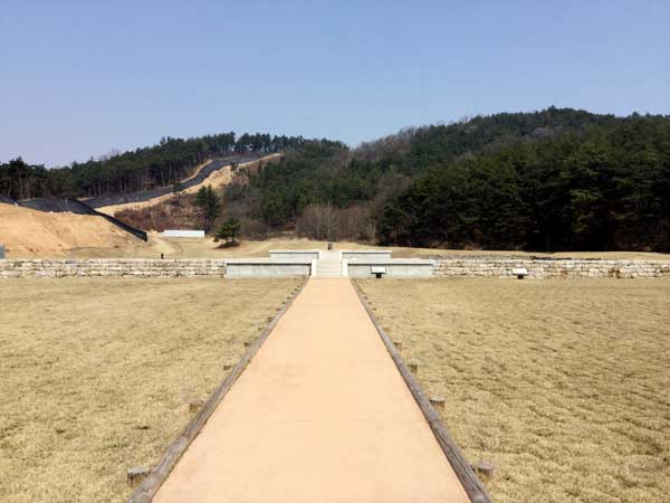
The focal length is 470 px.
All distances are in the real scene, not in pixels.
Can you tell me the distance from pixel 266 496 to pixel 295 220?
71595 millimetres

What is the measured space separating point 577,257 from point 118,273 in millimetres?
27347

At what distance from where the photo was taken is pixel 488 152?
7838 cm

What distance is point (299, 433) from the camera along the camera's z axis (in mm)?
4379

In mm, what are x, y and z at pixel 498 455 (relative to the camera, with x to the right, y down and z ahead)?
(1426, 1776, 4129)

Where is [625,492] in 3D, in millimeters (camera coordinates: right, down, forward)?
(2188, 1810, 3562)

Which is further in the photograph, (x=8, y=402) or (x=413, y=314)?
(x=413, y=314)

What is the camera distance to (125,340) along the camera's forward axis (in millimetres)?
8633

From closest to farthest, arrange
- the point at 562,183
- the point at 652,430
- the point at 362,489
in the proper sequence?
the point at 362,489 → the point at 652,430 → the point at 562,183

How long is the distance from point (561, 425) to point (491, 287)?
43.0ft

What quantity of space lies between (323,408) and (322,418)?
0.28 metres

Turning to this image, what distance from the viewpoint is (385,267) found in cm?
2061

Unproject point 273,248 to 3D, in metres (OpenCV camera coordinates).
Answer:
(-5.92, -0.27, 45.22)

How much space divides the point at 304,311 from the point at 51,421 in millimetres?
6898

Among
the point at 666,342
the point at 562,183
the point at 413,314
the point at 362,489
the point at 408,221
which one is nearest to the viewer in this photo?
the point at 362,489

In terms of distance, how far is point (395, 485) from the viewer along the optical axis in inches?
137

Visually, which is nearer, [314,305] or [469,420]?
[469,420]

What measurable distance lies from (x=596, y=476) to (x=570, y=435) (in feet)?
2.61

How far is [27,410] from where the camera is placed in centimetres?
522

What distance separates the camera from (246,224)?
73.5 meters

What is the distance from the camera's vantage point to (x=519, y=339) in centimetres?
880

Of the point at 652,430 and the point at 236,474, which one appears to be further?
the point at 652,430

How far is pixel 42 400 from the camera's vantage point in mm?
5520
